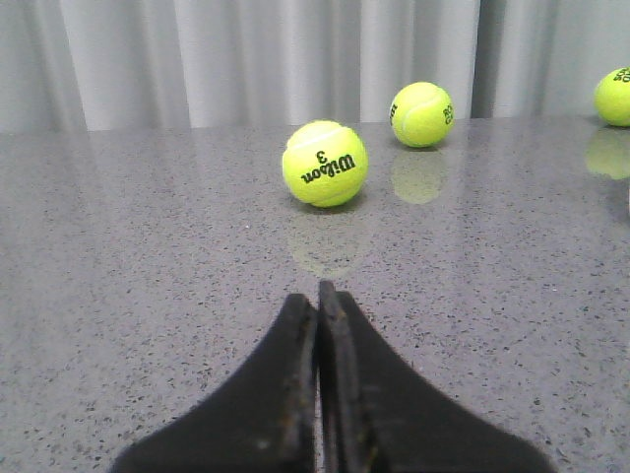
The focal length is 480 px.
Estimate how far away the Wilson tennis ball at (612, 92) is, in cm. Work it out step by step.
True size ≈ 5.9 cm
Edge pixels: (612, 71), (612, 124)
Size in the image = 124 - 71 = 53 px
Depth = focal length · true size / size in the image = 480 · 5.9 / 53 = 53.4 cm
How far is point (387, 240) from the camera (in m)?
0.329
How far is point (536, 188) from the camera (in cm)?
40.2
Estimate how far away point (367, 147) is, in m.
0.536
